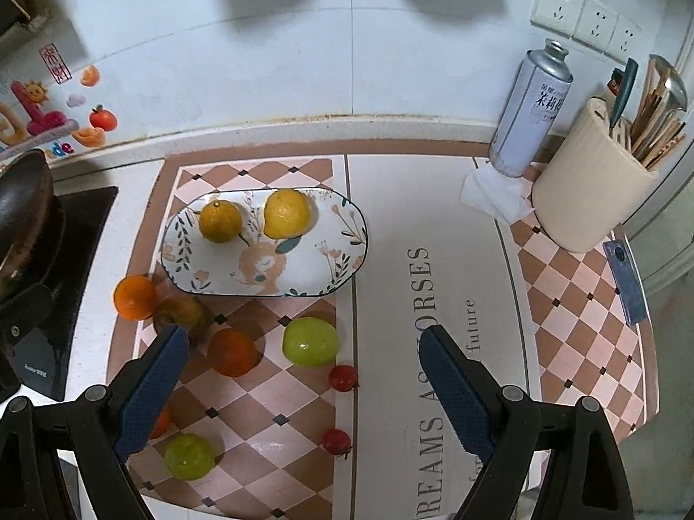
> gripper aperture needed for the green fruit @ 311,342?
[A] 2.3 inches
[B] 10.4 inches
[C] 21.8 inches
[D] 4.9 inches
[A] 2.3 inches
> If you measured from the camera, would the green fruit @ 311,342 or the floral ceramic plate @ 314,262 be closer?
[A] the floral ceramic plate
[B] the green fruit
[B] the green fruit
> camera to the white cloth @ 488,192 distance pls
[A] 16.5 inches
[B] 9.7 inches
[A] 16.5 inches
